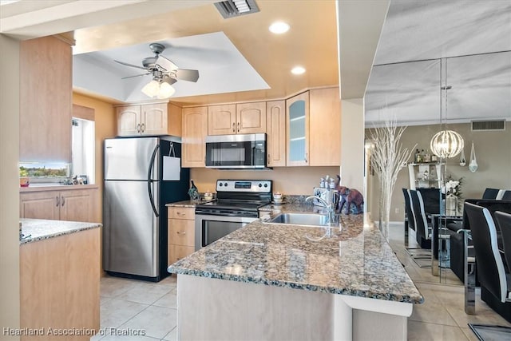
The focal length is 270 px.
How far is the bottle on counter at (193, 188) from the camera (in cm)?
381.5
